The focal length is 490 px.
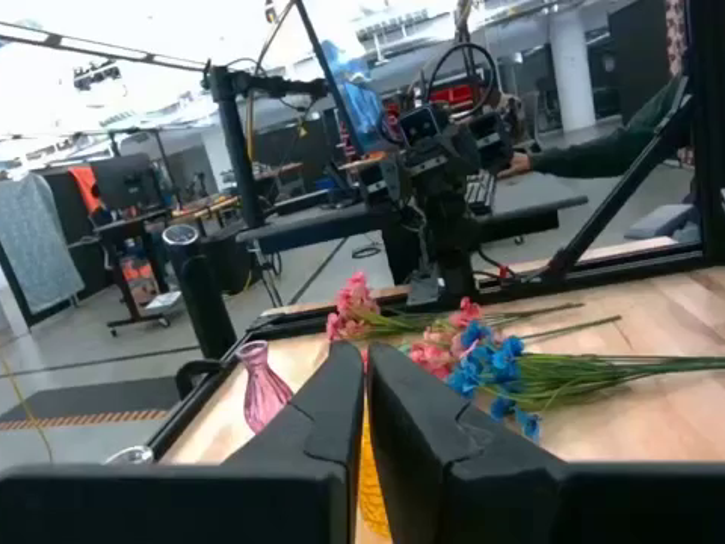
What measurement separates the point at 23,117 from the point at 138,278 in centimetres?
217.6

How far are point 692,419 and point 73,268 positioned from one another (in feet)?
19.863

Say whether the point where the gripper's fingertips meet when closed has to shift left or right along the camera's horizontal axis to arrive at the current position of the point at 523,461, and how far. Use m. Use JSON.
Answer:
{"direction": "right", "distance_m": 0.018}

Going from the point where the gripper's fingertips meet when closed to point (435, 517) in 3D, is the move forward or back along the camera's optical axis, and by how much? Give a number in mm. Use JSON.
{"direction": "back", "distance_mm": 47}

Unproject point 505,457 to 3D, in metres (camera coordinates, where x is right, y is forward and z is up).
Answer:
(0.017, 0.060, -0.022)

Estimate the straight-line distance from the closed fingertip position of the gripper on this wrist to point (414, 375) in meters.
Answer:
0.025

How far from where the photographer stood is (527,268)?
0.835 meters

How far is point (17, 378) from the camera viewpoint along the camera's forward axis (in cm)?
357.9

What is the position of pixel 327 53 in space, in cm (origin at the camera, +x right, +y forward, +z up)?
(-7.8, 104.4, 46.7)

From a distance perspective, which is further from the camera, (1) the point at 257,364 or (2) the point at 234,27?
(2) the point at 234,27

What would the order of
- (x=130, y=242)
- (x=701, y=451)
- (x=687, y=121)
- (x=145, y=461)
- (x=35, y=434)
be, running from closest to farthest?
(x=145, y=461) → (x=701, y=451) → (x=687, y=121) → (x=35, y=434) → (x=130, y=242)

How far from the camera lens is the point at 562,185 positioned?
4.079 feet

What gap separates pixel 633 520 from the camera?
37 mm

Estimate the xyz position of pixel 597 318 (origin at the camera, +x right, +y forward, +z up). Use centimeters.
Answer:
(29.8, 64.9, -5.9)

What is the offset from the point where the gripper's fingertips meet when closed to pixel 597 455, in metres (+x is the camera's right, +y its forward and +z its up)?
(0.191, 0.306, -0.131)

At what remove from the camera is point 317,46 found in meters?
1.029

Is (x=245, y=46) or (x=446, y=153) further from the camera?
(x=245, y=46)

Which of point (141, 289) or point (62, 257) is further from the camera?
point (62, 257)

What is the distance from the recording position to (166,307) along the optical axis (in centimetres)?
407.0

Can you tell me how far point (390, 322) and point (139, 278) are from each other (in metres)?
4.107

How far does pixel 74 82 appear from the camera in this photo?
476.5 cm

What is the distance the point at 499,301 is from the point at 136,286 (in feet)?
13.748

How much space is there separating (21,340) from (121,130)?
93.98 inches

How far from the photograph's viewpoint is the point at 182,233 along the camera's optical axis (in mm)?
1654

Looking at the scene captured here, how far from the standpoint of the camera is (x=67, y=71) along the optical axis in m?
4.759

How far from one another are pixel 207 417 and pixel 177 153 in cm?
499.1

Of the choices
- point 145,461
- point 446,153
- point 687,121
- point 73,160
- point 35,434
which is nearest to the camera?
point 145,461
